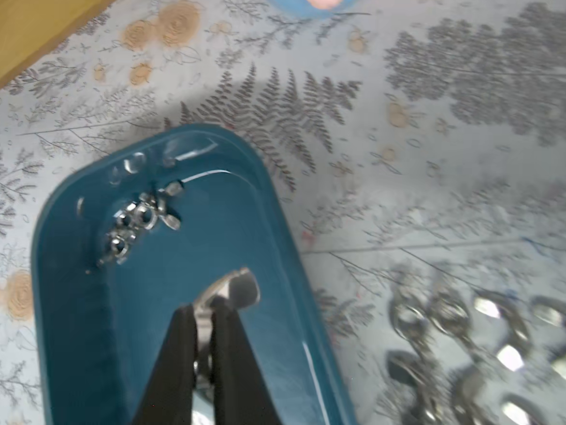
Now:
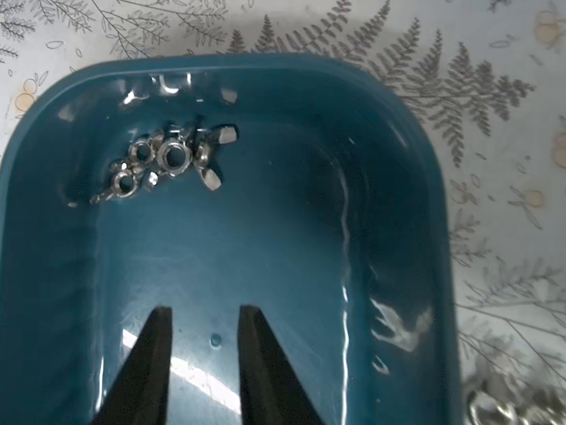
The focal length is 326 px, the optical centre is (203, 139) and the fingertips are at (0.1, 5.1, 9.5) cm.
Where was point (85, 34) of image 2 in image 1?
[75, 156]
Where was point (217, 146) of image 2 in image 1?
[169, 198]
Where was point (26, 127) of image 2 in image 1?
[40, 228]
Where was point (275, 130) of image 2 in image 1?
[205, 172]
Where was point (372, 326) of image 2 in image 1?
[301, 284]
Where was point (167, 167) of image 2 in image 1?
[142, 224]
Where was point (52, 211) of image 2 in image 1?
[73, 281]
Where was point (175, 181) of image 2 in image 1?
[151, 232]
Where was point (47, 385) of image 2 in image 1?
[91, 399]
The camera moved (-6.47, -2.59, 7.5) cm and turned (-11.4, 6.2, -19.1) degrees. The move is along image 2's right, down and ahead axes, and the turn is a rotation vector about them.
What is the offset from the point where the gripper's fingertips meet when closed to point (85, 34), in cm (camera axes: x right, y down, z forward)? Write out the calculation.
Same point in image 1: (75, 156)
Lens distortion: small
With the camera's turn undone = (75, 156) rotated by (11.4, -6.2, 19.1) degrees = (42, 39)
Shift in x = 42 - 85 = -43 px
Pixels from centre = 42 - 203 = -161 px
Depth = (focal length * move right - pixels from centre * move ahead) / shift = (326 * (-6.47) - (-161) * 7.5) / (-43) = (-2109.22 - (-1207.5)) / (-43) = -901.72 / (-43) = 21.0 cm
Right of the camera ≈ -7.6 cm
Down from the camera ≈ -6.3 cm
From the fingertips = (right, down, depth) - fingertips = (-7.6, -6.3, 21.0) - (0.1, 5.1, 9.5) = (-7.7, -11.4, 11.5) cm
Between the fingers? no
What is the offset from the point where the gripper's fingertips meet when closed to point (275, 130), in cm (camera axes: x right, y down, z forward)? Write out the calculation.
Same point in image 1: (205, 172)
Lens distortion: small
With the camera's turn undone = (205, 172) rotated by (11.4, -6.2, 19.1) degrees = (170, 101)
Shift in x = 170 - 275 = -105 px
Pixels from centre = 170 - 203 = -33 px
Depth = (focal length * move right - pixels from centre * move ahead) / shift = (326 * (-6.47) - (-33) * 7.5) / (-105) = (-2109.22 - (-247.5)) / (-105) = -1861.72 / (-105) = 17.7 cm
Right of the camera = (x - centre x) * depth / focal length = (275 - 203) * 17.7 / 326 = 3.9 cm
Down from the camera = (y - centre y) * depth / focal length = (130 - 139) * 17.7 / 326 = -0.5 cm
From the fingertips = (right, down, depth) - fingertips = (3.9, -0.5, 17.7) - (0.1, 5.1, 9.5) = (3.8, -5.6, 8.2) cm
Between the fingers? no
